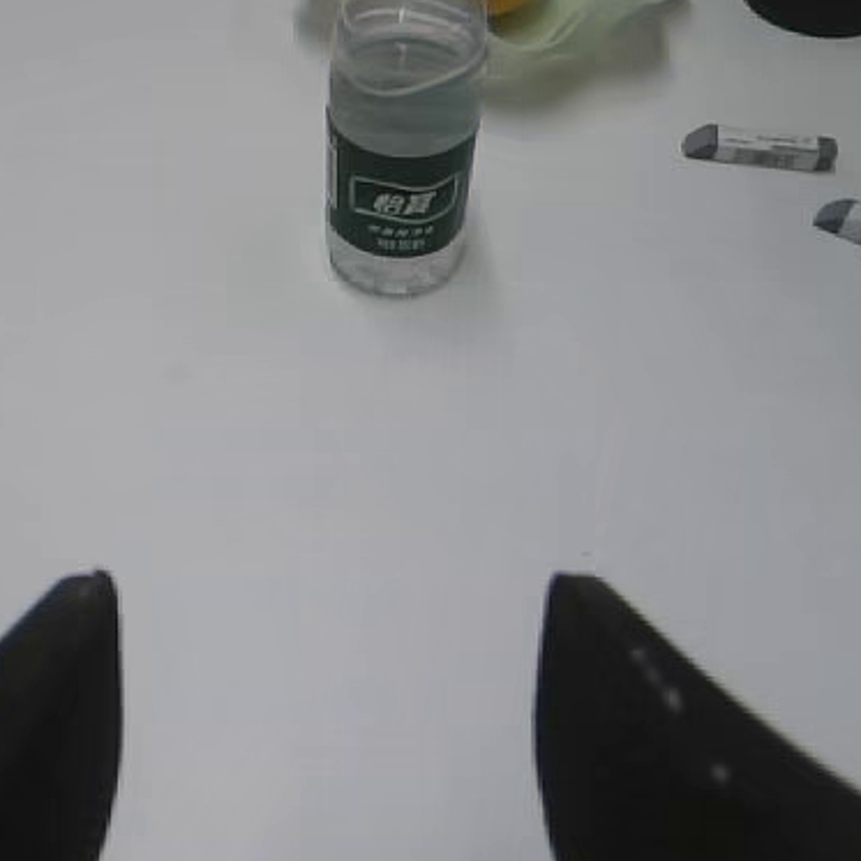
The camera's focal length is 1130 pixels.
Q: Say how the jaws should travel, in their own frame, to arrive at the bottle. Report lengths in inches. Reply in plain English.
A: In gripper coordinates, the offset from the fingertips to the bottle is 1 inch right, 0 inches up and 12 inches forward.
